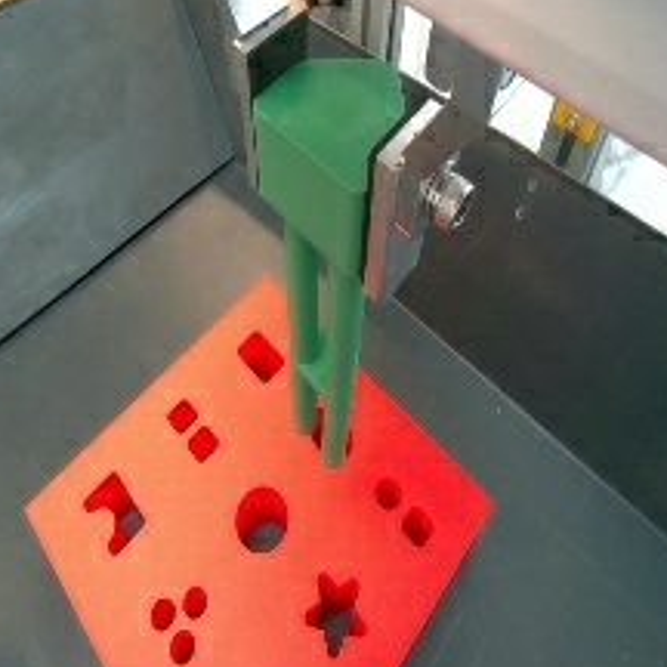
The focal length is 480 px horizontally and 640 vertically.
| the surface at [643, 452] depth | 37 cm. |
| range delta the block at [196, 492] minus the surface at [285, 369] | -5 cm. |
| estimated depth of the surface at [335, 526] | 33 cm. |
